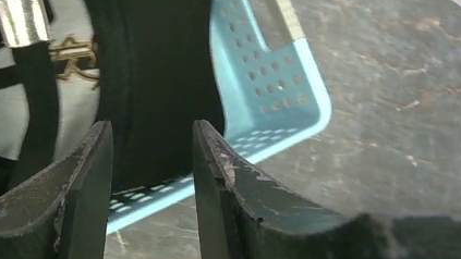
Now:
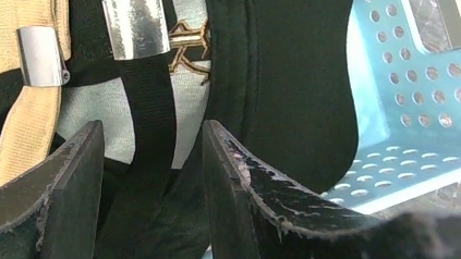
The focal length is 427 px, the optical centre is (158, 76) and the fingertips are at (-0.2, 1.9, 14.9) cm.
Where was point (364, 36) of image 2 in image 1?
[225, 44]
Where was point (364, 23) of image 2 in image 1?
[224, 33]
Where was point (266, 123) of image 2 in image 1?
[150, 117]
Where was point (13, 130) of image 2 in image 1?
out of view
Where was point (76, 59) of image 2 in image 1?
out of view
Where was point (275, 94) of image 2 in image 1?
[153, 90]
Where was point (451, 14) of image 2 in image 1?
[279, 19]
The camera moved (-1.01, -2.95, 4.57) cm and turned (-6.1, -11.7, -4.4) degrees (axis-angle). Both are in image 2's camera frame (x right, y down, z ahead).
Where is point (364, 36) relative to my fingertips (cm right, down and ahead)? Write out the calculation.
Match in image 1: (225, 44)
Lens distortion: small
Without the rotation = (225, 44) rotated by (6.1, 11.7, 4.4) degrees = (325, 4)
Parallax in x = 325 - 364 = -39 px
Pixels from centre = 325 - 158 = 167 px
Depth = (focal length * move right - pixels from centre * move ahead) / parallax = (427 * (-1.01) - 167 * 4.57) / (-39) = (-431.27 - 763.19) / (-39) = -1194.46 / (-39) = 30.6 cm
Right of the camera: about 14.9 cm
Down from the camera: about -2.9 cm
Offset = (right, down, depth) - fingertips = (14.9, -2.9, 30.6) - (-0.2, 1.9, 14.9) = (15.1, -4.8, 15.7) cm
Between the fingers? no
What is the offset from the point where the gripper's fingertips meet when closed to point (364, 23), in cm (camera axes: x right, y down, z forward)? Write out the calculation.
Match in image 1: (224, 33)
Lens distortion: small
Without the rotation = (224, 33) rotated by (6.1, 11.7, 4.4) degrees = (325, -8)
Parallax in x = 325 - 364 = -39 px
Pixels from centre = 325 - 158 = 167 px
Depth = (focal length * move right - pixels from centre * move ahead) / parallax = (427 * (-1.01) - 167 * 4.57) / (-39) = (-431.27 - 763.19) / (-39) = -1194.46 / (-39) = 30.6 cm
Right of the camera: about 14.9 cm
Down from the camera: about -3.8 cm
Offset = (right, down, depth) - fingertips = (14.9, -3.8, 30.6) - (-0.2, 1.9, 14.9) = (15.1, -5.7, 15.7) cm
Between the fingers? no
